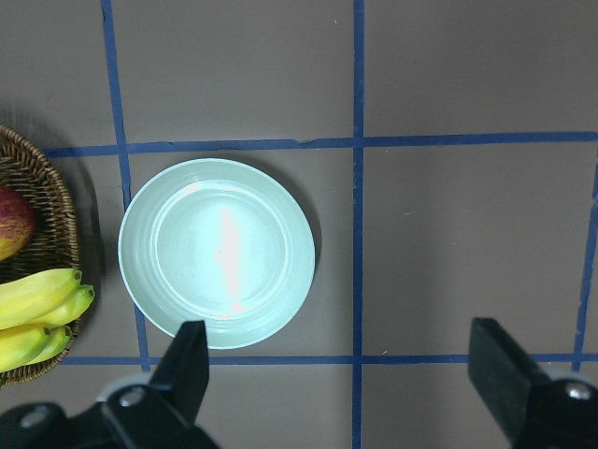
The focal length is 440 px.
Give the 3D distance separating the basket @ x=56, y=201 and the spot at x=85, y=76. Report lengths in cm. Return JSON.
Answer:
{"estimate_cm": 12.9}
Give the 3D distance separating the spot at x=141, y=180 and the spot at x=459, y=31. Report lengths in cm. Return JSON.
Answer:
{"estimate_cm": 34.4}
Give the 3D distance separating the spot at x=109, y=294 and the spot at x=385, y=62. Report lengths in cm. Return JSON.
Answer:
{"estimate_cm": 37.7}
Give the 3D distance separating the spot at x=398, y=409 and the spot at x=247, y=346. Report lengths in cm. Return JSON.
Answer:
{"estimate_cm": 18.7}
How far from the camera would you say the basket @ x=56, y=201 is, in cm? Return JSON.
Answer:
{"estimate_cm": 44.6}
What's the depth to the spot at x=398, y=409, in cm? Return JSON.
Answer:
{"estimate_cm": 49.9}
